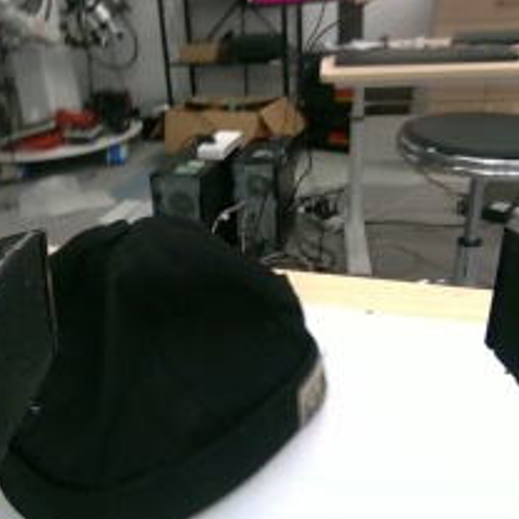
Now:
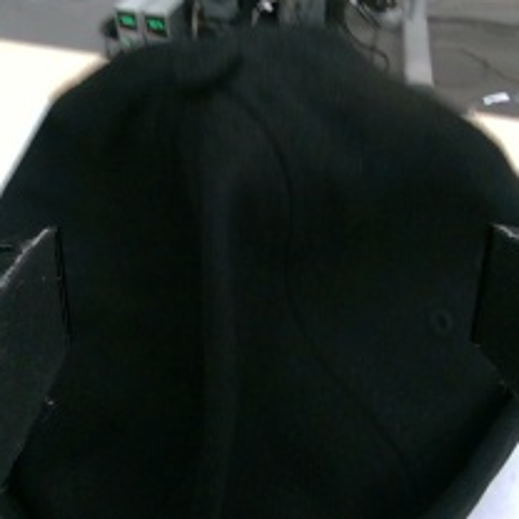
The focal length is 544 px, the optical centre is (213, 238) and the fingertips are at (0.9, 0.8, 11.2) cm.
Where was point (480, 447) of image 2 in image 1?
[254, 413]
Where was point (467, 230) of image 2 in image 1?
[252, 308]
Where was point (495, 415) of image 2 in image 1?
[264, 400]
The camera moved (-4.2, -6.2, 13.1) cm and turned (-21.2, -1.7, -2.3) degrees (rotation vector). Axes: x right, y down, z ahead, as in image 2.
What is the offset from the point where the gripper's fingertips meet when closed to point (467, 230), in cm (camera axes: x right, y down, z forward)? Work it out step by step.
Match in image 1: (252, 308)
Lens distortion: small
Corrected for the turn = (252, 308) rotated by (21.2, 1.7, 2.3) degrees = (271, 106)
Shift in x = 271 − 467 = -196 px
Pixels from centre = 271 − 213 = 58 px
Depth = (focal length × move right − pixels from centre × move ahead) / shift = (544 × (-4.2) − 58 × 13.1) / (-196) = (-2284.8 − 759.8) / (-196) = -3044.6 / (-196) = 15.5 cm
Right of the camera = (x − centre x) × depth / focal length = (467 − 213) × 15.5 / 544 = 7.2 cm
Down from the camera = (y − centre y) × depth / focal length = (230 − 238) × 15.5 / 544 = -0.2 cm
From the fingertips = (right, down, depth) − fingertips = (7.2, -0.2, 15.5) − (0.9, 0.8, 11.2) = (6.3, -1.0, 4.3) cm
If I closed now, would that point be between the fingertips? no
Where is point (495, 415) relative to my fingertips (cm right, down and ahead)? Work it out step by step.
Match in image 1: (264, 400)
Lens distortion: small
Corrected for the turn = (264, 400) rotated by (21.2, 1.7, 2.3) degrees = (276, 196)
Shift in x = 276 − 495 = -219 px
Pixels from centre = 276 − 213 = 63 px
Depth = (focal length × move right − pixels from centre × move ahead) / shift = (544 × (-4.2) − 63 × 13.1) / (-219) = (-2284.8 − 825.3) / (-219) = -3110.1 / (-219) = 14.2 cm
Right of the camera = (x − centre x) × depth / focal length = (495 − 213) × 14.2 / 544 = 7.4 cm
Down from the camera = (y − centre y) × depth / focal length = (415 − 238) × 14.2 / 544 = 4.6 cm
From the fingertips = (right, down, depth) − fingertips = (7.4, 4.6, 14.2) − (0.9, 0.8, 11.2) = (6.5, 3.8, 3.0) cm
If I closed now, would that point be between the fingertips? no
